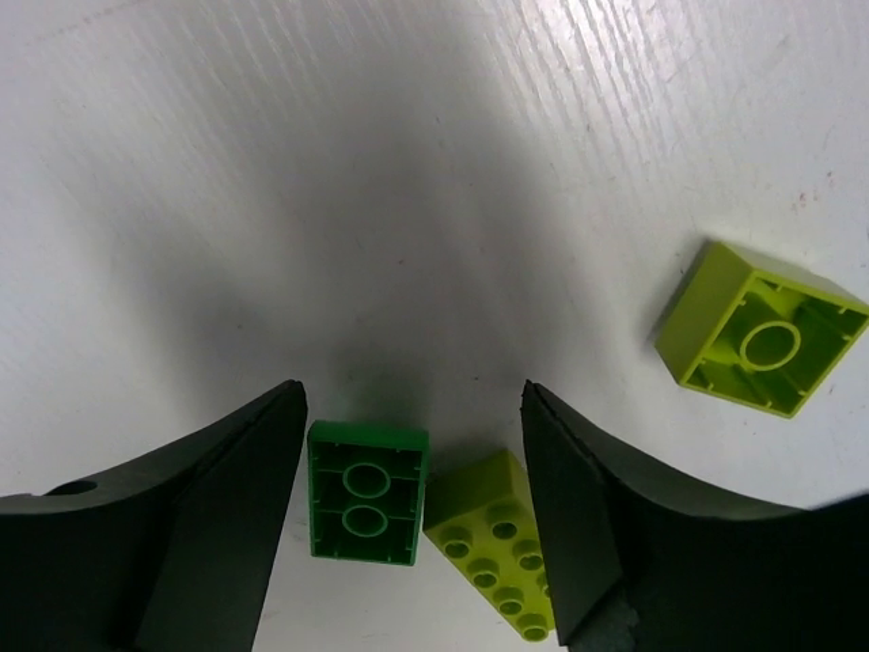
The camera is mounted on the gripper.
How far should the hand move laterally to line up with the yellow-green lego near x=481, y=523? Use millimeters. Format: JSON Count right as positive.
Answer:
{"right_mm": 20}
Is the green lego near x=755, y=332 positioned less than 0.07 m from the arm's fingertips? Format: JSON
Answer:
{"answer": false}
